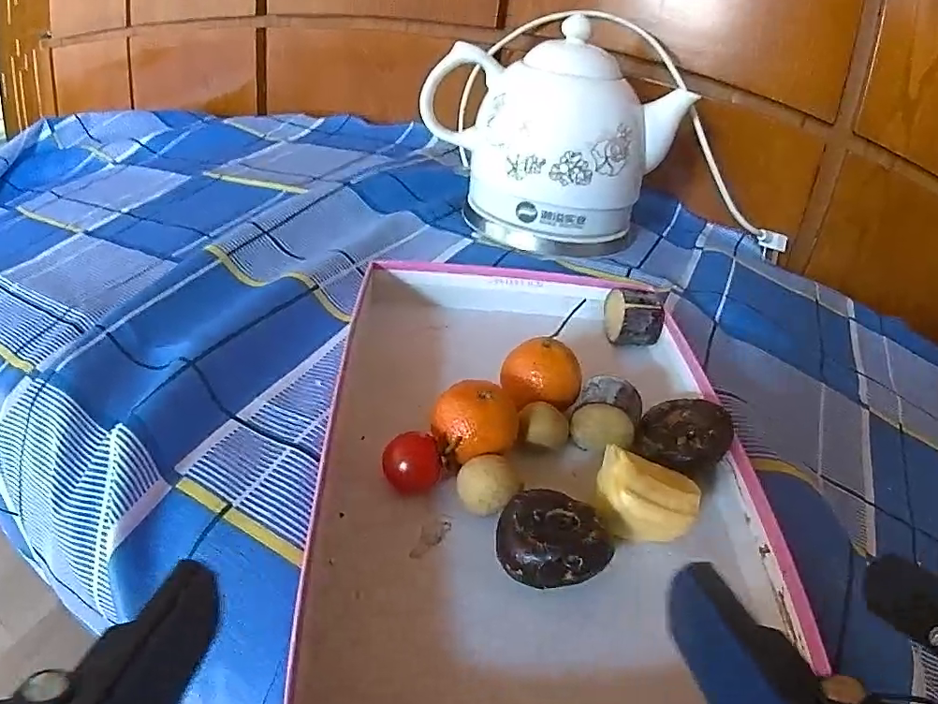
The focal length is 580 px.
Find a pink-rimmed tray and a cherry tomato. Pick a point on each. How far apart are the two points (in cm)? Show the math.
Pink-rimmed tray: pixel (325, 487), depth: about 22.2 cm
Cherry tomato: pixel (411, 462), depth: about 23.4 cm
Difference in the image plane: about 3.5 cm
Depth difference = 23.4 - 22.2 = 1.2 cm
Distance = sqrt(difference in the image plane^2 + depth difference^2) = sqrt(3.5^2 + 1.2^2) = 3.7 cm
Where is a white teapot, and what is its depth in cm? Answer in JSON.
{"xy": [554, 165], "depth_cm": 40.3}
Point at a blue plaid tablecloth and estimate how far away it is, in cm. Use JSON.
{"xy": [121, 327], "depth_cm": 30.9}
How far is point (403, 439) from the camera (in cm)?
23.9
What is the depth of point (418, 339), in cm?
33.7
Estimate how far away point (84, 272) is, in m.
0.384
